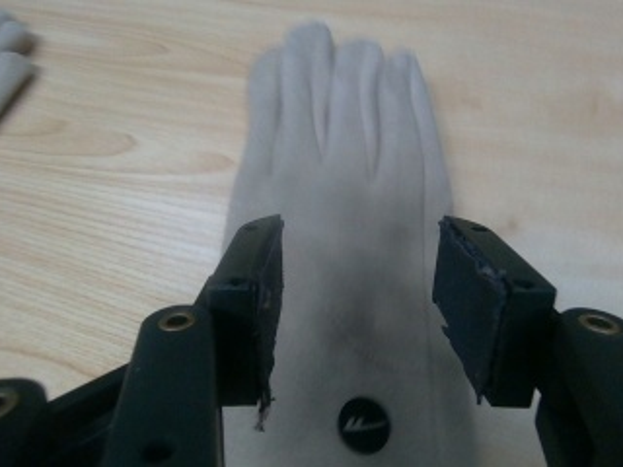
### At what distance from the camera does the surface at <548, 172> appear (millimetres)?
165 millimeters

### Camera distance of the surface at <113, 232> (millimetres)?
174 millimeters

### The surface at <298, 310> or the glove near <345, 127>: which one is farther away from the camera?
The glove near <345, 127>

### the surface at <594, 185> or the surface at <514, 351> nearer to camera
The surface at <514, 351>

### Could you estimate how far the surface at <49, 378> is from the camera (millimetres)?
147 millimeters

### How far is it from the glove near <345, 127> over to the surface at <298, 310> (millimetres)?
85 millimeters

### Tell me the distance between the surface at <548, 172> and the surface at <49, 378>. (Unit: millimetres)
200 millimeters

